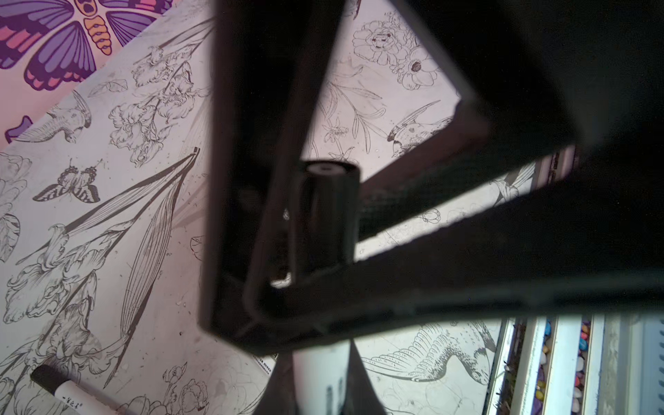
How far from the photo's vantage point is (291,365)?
0.066 metres

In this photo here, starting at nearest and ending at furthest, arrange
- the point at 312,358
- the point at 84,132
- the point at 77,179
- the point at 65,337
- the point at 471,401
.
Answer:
the point at 312,358, the point at 471,401, the point at 65,337, the point at 77,179, the point at 84,132

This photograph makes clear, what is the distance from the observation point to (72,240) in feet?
0.971

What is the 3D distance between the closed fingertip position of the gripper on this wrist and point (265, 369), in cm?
18.3

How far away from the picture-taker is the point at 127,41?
45.1 centimetres

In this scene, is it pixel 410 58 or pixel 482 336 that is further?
pixel 410 58

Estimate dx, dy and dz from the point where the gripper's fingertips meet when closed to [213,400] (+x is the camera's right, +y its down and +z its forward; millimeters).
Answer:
(-101, 128, 132)

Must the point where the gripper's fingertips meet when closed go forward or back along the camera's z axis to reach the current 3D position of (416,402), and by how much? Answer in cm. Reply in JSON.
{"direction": "forward", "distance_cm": 12.5}

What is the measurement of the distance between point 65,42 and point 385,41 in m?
0.534

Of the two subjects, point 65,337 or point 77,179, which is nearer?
point 65,337

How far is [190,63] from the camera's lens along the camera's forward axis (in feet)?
1.356

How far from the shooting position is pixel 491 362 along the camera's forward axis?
22.7 centimetres

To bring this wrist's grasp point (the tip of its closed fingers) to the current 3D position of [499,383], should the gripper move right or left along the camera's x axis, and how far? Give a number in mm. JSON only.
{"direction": "right", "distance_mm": 173}

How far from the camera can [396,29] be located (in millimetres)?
420

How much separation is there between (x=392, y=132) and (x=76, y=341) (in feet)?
1.454

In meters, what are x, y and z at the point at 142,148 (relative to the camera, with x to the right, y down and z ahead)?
(-0.261, -0.074, 0.346)

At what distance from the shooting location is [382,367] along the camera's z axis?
23.0cm

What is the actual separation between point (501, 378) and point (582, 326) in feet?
0.326

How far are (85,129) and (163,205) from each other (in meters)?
0.204

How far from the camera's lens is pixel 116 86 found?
1.311ft

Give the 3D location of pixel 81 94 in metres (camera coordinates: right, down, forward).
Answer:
(-0.405, -0.173, 0.398)

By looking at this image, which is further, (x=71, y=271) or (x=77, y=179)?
(x=77, y=179)

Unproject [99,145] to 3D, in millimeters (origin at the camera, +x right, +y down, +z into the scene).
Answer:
(-331, -80, 353)

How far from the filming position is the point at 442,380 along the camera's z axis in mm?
224

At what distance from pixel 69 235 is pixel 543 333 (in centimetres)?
55.5

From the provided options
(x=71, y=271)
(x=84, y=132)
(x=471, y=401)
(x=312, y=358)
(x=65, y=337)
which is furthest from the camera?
(x=84, y=132)

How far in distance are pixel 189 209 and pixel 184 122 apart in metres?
0.142
